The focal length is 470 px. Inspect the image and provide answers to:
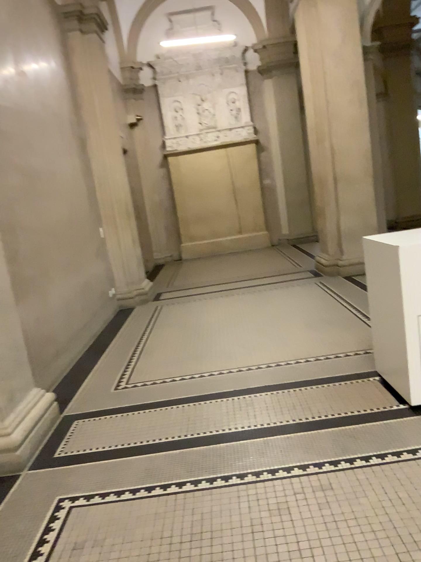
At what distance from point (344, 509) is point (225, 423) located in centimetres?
106

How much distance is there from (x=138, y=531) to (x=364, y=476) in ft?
3.55

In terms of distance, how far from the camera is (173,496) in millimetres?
2316

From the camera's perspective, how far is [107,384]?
156 inches

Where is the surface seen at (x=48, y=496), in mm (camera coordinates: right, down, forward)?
(-863, 1146, 2490)

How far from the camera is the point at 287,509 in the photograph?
6.92ft

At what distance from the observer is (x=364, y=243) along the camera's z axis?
3.03 m

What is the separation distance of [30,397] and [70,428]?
1.11ft

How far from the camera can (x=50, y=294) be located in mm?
4430

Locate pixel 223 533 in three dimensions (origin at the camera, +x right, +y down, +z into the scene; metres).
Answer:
(0.05, 1.10, 2.04)

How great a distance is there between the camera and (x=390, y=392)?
3.02 metres

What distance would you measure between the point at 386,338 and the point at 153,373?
1974 mm

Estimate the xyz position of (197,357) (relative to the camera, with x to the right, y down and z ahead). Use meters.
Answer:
(-0.13, 0.71, 4.29)

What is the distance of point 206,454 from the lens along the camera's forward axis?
8.67 feet

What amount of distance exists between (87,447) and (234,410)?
0.97 m

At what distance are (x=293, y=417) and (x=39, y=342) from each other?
228 cm

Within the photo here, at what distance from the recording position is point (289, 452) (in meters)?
2.53

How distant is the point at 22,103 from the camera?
4312 millimetres
